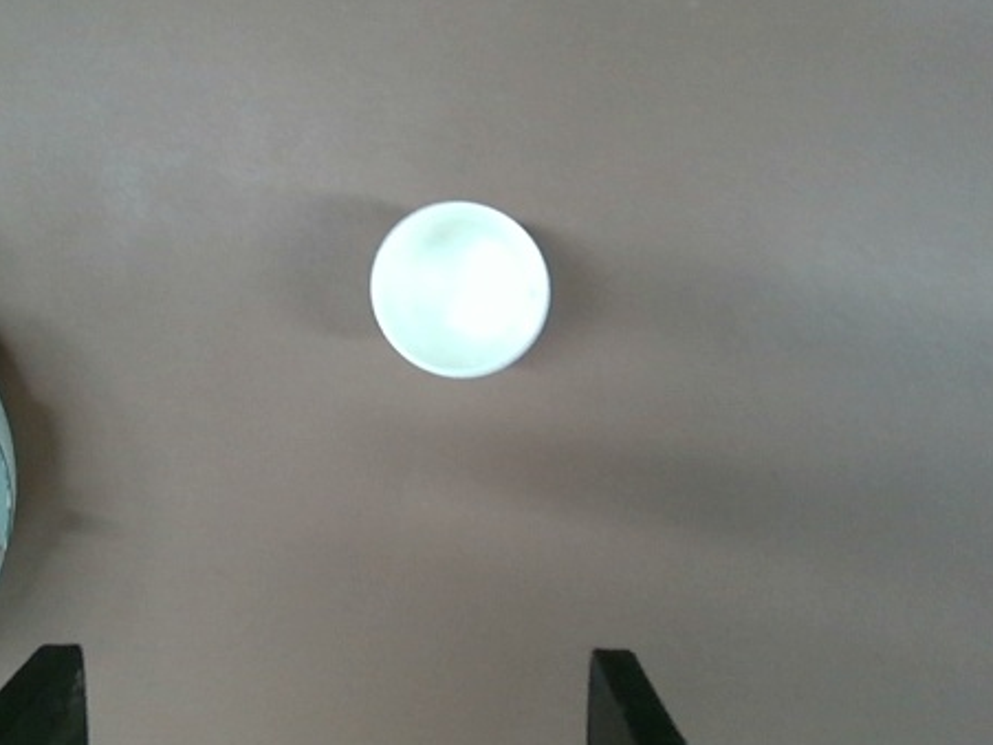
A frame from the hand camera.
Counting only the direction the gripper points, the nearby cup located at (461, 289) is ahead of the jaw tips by 0.23 m.
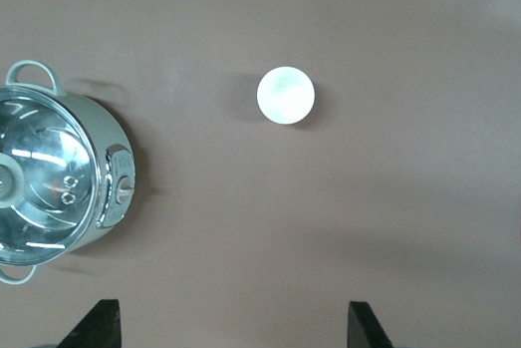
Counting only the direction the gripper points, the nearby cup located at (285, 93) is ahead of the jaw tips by 0.39 m.
